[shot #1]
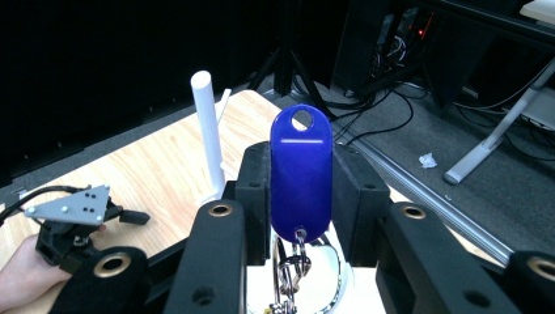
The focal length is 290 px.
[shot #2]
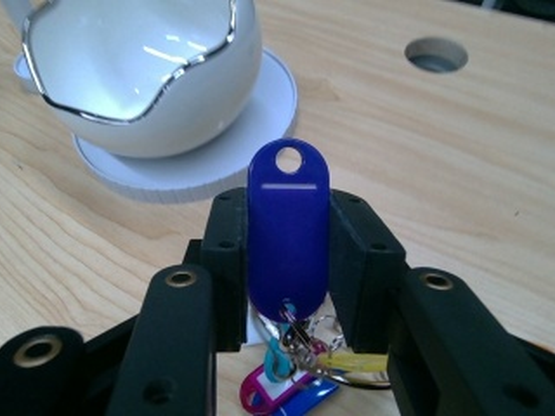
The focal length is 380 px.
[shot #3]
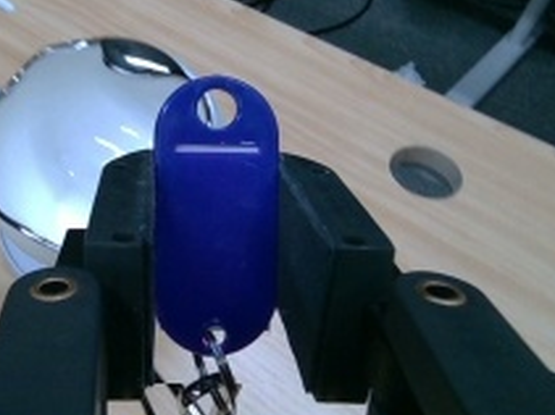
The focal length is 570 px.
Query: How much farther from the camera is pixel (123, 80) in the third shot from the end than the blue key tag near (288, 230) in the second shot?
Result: 119 cm
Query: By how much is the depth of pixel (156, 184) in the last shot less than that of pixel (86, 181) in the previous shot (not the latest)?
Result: 15 cm
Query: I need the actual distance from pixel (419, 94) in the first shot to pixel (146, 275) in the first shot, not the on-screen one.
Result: Approximately 201 cm
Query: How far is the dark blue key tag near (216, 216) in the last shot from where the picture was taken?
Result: Approximately 10 cm
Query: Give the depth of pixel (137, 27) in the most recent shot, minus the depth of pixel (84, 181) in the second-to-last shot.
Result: 23 cm
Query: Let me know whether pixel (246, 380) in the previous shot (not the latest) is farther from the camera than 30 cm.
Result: No
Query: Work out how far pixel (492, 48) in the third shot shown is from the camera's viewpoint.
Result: Approximately 160 cm
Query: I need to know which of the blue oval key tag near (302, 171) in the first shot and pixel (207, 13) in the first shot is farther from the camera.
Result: Pixel (207, 13) in the first shot
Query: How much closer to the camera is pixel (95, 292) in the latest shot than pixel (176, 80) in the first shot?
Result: 139 cm
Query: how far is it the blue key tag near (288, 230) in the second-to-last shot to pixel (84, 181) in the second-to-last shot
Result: Approximately 21 cm
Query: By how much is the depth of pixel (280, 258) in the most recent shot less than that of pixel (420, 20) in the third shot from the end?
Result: 162 cm
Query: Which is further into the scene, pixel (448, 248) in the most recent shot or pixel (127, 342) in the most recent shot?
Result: Pixel (448, 248) in the most recent shot
